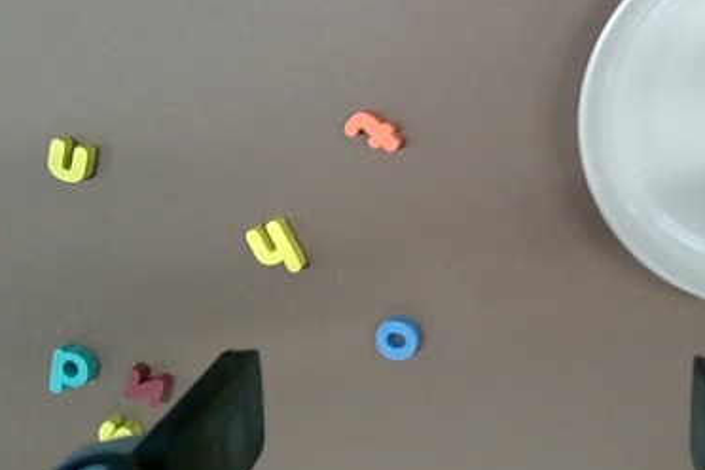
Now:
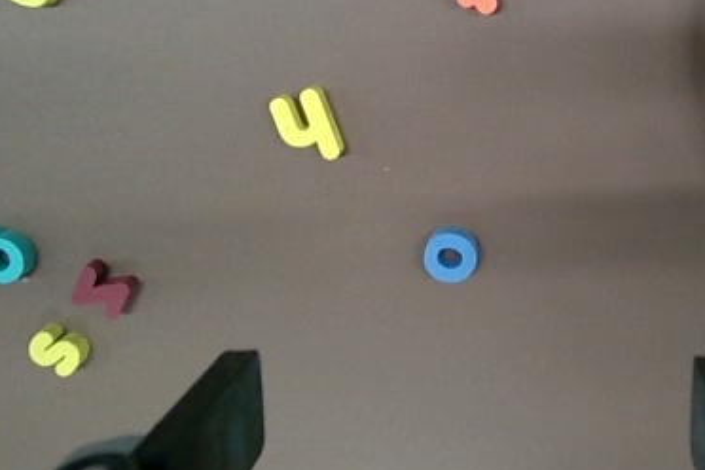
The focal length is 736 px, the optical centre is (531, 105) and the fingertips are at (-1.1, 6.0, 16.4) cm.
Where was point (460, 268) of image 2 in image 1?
[405, 347]
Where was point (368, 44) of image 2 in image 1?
[310, 182]
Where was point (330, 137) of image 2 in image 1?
[293, 255]
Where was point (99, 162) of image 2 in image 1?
[133, 289]
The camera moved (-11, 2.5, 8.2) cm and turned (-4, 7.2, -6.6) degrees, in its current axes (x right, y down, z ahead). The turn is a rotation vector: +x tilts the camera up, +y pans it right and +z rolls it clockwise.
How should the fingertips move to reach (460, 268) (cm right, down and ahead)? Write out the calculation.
Same point in image 1: (405, 347)
Lens distortion: small
With the camera's turn undone = (405, 347) rotated by (4, -7.2, 6.6) degrees = (286, 277)
Shift in x = 286 − 460 = -174 px
Pixels from centre = 286 − 531 = -245 px
Depth = (focal length × move right − pixels from centre × move ahead) / shift = (736 × (-11) − (-245) × 8.2) / (-174) = (-8096 − (-2009)) / (-174) = -6087 / (-174) = 35.0 cm
Right of the camera = (x − centre x) × depth / focal length = (460 − 531) × 35.0 / 736 = -3.4 cm
Down from the camera = (y − centre y) × depth / focal length = (268 − 105) × 35.0 / 736 = 7.8 cm
From the fingertips = (right, down, depth) − fingertips = (-3.4, 7.8, 35.0) − (-1.1, 6.0, 16.4) = (-2.3, 1.8, 18.6) cm
Between the fingers? no
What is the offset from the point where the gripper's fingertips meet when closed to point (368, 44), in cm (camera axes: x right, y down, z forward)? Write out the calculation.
Same point in image 1: (310, 182)
Lens distortion: small
With the camera's turn undone = (310, 182) rotated by (4, -7.2, 6.6) degrees = (201, 100)
Shift in x = 201 − 368 = -167 px
Pixels from centre = 201 − 531 = -330 px
Depth = (focal length × move right − pixels from centre × move ahead) / shift = (736 × (-11) − (-330) × 8.2) / (-167) = (-8096 − (-2706)) / (-167) = -5390 / (-167) = 32.3 cm
Right of the camera = (x − centre x) × depth / focal length = (368 − 531) × 32.3 / 736 = -7.2 cm
Down from the camera = (y − centre y) × depth / focal length = (44 − 105) × 32.3 / 736 = -2.7 cm
From the fingertips = (right, down, depth) − fingertips = (-7.2, -2.7, 32.3) − (-1.1, 6.0, 16.4) = (-6.1, -8.7, 15.9) cm
Between the fingers? no
